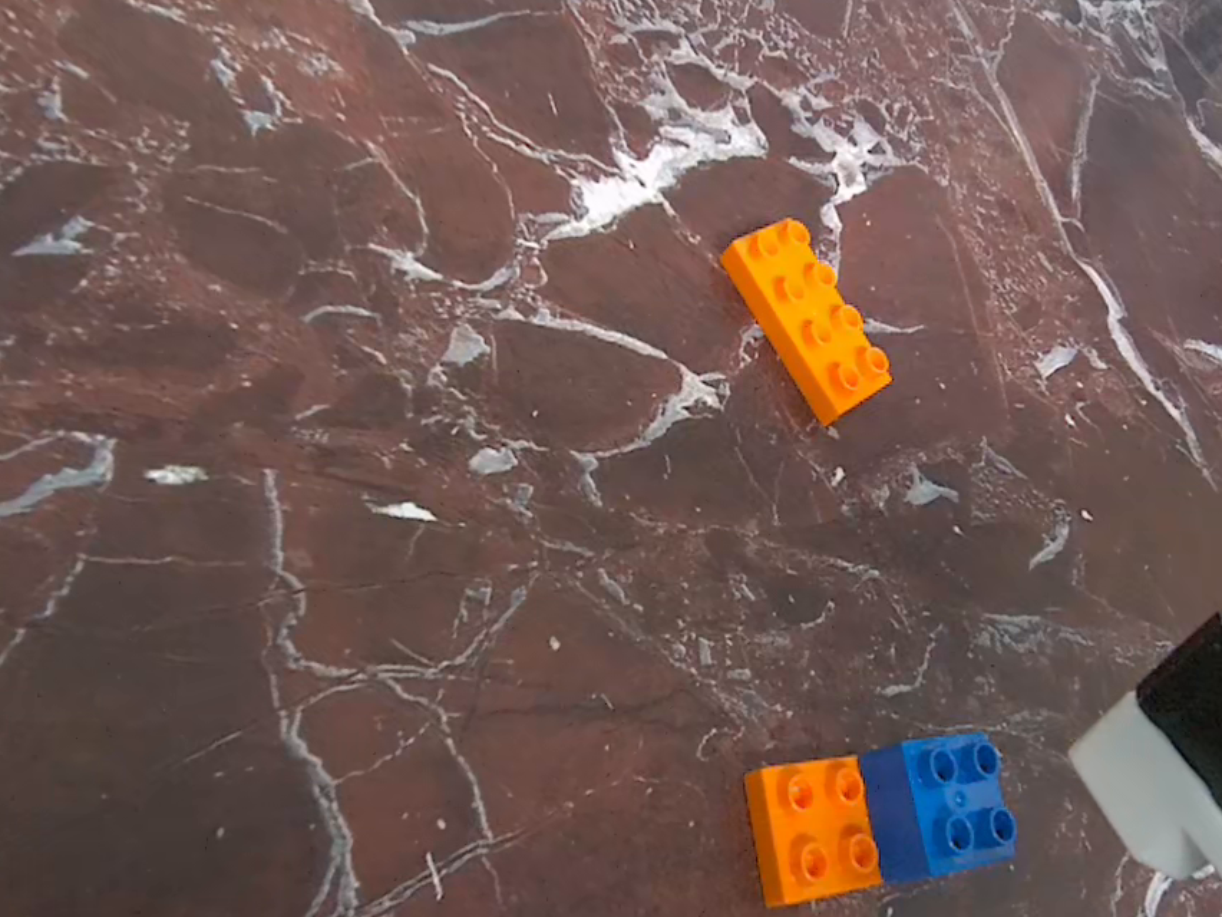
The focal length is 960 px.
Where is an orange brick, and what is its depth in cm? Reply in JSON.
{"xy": [788, 283], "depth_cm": 31.6}
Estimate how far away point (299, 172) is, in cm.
25.3
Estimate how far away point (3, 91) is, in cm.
22.1
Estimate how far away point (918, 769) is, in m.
0.252
